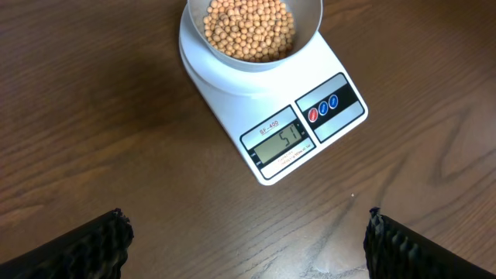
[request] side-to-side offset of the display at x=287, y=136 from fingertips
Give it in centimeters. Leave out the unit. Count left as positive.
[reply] -4.0
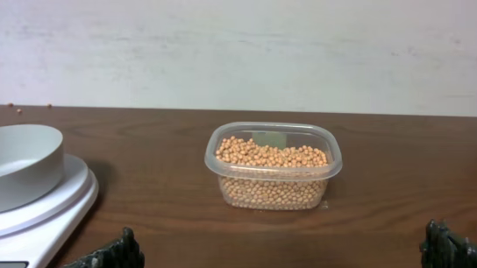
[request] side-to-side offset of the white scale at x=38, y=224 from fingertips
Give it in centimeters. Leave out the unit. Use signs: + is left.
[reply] 23.9
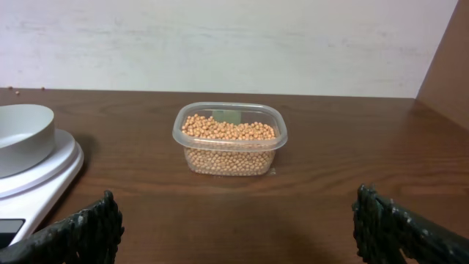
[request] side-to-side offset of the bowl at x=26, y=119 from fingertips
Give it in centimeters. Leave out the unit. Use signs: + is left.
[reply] 29.2
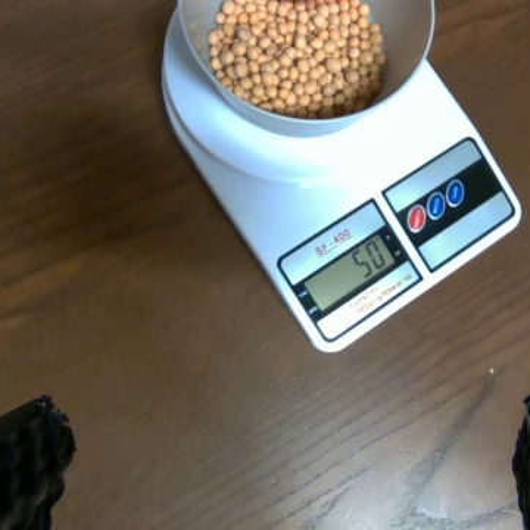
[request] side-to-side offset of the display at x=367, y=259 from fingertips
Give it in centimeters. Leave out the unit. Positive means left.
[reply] -4.0
